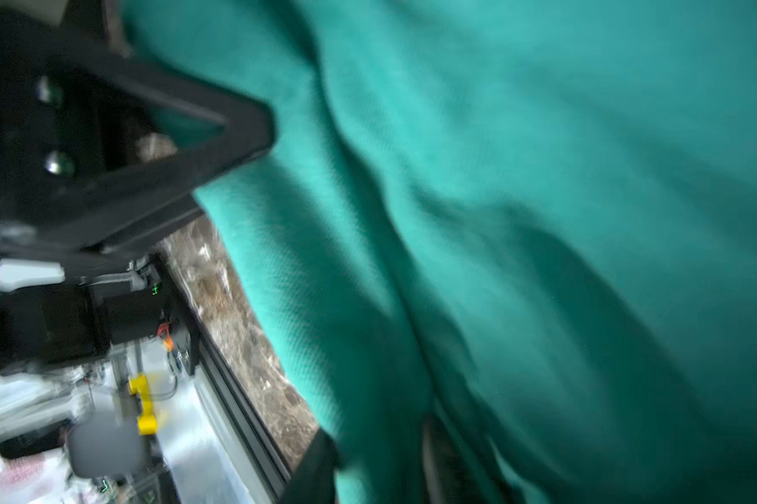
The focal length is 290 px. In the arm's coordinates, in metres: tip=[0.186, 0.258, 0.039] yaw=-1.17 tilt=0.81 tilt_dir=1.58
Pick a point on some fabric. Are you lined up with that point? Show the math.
Fabric: pixel (588, 231)
Going straight down, the gripper lands at: (378, 427)
Offset right in the picture ~ 0.047 m
Offset up in the picture ~ 0.063 m
Picture right, in the arm's axes = (cos(yaw), sin(yaw)) = (cos(-1.17), sin(-1.17)) = (0.390, -0.921)
Picture up, in the arm's axes = (-sin(yaw), cos(yaw)) = (0.921, 0.390)
Move = offset right * picture right + offset up * picture up = 0.047 * (0.390, -0.921) + 0.063 * (0.921, 0.390) = (0.076, -0.019) m
Target = tip + move = (0.186, 0.258) + (0.076, -0.019) = (0.262, 0.239) m
Length of the move = sqrt(0.076**2 + (-0.019)**2) = 0.078 m
Lined up (within 0.02 m)? 0.078 >= 0.02, so no
